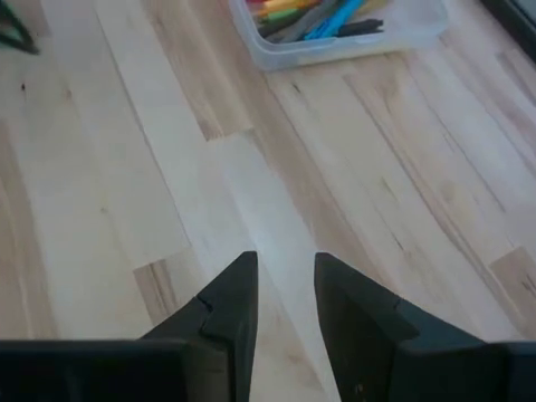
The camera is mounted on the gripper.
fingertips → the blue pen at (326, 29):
0.31 meters.
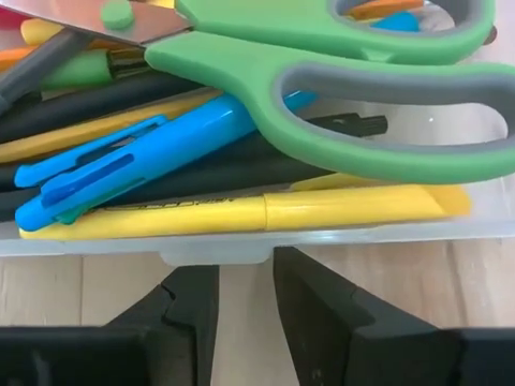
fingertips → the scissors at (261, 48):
0.06 meters.
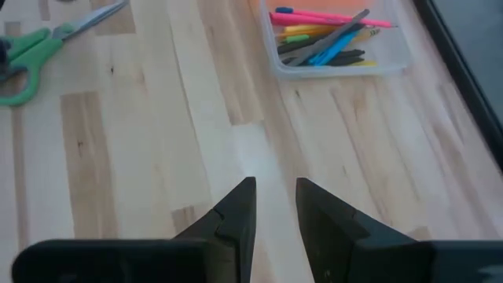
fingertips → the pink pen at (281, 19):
0.32 meters.
